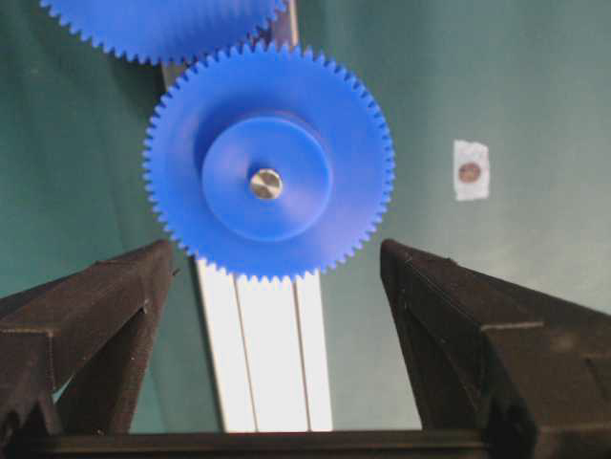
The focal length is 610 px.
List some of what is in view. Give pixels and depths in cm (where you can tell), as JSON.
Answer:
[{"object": "shaft", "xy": [265, 183]}, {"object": "small gear", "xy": [268, 125], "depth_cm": 19.6}, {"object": "aluminium beam", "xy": [272, 355], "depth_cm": 33.8}]

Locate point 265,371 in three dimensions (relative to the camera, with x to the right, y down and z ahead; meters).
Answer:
(-0.016, 0.082, 0.343)

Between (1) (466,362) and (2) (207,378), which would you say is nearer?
(1) (466,362)

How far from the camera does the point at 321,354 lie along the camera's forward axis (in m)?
0.341

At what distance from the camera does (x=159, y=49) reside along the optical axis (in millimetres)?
238

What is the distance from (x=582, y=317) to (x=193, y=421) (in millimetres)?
320

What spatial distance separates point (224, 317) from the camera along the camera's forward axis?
12.94 inches

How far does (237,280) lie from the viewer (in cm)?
31.8

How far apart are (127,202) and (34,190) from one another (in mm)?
49

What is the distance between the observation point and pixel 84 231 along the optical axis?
331 mm

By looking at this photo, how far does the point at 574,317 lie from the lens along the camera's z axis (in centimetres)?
9.9

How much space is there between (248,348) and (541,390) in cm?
26.2

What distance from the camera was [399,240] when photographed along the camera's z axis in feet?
1.088

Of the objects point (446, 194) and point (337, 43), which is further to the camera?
point (446, 194)

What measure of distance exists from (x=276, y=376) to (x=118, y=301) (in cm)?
22.9

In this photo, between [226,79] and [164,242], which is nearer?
[164,242]

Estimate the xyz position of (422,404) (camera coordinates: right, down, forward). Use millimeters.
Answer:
(27, 38, 130)

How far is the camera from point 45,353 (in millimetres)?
97
